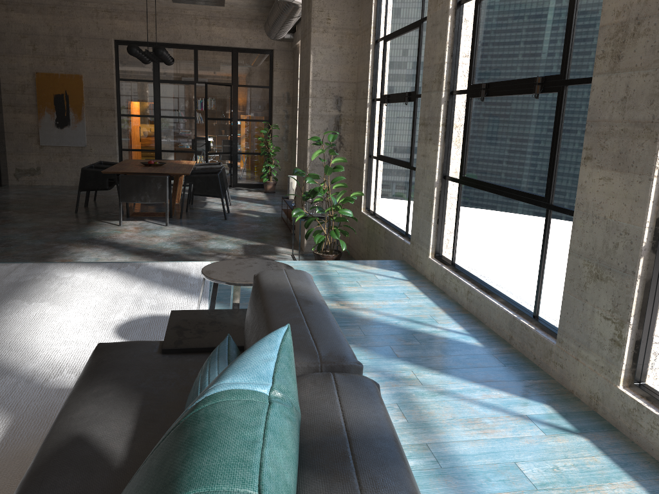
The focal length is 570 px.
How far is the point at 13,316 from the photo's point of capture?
3338 millimetres

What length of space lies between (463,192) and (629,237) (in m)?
1.80

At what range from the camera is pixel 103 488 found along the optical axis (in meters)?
1.31

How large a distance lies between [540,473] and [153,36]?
12247mm

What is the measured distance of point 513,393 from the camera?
2648 millimetres

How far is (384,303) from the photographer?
387 cm

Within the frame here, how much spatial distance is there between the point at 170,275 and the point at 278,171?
9179mm

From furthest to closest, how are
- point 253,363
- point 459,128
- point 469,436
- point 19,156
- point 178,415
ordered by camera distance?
point 19,156 → point 459,128 → point 469,436 → point 178,415 → point 253,363

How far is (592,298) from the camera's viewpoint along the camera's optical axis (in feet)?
8.32

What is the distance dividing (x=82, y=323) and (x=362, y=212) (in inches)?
153

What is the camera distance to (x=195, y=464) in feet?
2.41

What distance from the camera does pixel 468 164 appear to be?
3.97 m

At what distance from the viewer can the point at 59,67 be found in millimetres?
11940

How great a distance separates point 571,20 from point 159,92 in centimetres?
1124

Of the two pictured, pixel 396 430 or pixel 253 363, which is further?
pixel 396 430

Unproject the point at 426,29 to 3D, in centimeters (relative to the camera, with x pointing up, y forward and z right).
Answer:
(174, 455, 78)

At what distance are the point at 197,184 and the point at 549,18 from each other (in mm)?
6869

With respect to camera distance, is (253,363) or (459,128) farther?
(459,128)

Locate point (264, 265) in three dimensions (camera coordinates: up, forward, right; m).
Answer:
(-0.09, 2.85, -0.32)

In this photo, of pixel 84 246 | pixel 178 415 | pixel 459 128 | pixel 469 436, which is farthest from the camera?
pixel 84 246

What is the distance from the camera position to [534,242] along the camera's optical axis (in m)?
3.13

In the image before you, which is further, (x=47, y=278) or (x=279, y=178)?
(x=279, y=178)

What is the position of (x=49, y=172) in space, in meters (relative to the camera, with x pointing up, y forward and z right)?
(1.62, 12.35, -6.07)
